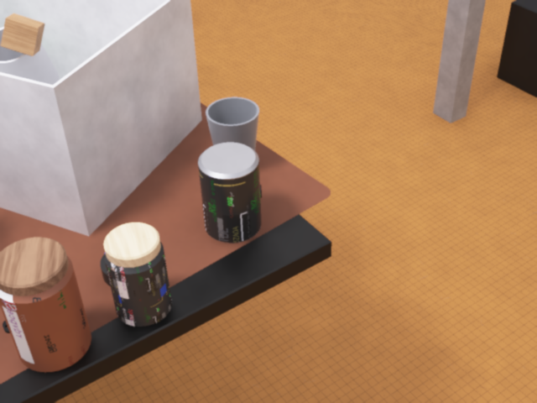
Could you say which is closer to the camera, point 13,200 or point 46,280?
point 46,280

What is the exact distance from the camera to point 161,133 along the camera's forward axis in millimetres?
1051

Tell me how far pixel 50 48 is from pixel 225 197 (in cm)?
51.0

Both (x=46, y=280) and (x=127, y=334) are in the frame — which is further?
(x=127, y=334)

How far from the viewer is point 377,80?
243.5cm

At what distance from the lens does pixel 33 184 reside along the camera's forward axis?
0.932 m

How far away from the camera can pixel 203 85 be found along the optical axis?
243.7 centimetres

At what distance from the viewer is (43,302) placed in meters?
0.710

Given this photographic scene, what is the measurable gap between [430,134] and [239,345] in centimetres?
96.1

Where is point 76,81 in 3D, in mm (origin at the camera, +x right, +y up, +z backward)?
(-221, 138, -843)

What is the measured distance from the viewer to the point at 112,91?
2.991ft

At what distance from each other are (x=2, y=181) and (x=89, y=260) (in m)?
0.168

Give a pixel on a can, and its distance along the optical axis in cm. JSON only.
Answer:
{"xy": [230, 191], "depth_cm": 87.2}

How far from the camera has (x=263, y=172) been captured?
1.045m

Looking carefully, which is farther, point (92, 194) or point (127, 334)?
point (92, 194)

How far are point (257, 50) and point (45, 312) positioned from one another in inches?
79.31

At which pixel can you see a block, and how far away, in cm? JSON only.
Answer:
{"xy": [23, 34], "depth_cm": 98.2}

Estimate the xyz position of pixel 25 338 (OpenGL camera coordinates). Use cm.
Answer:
(-24.6, -13.9, -73.9)

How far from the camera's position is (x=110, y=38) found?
3.714ft
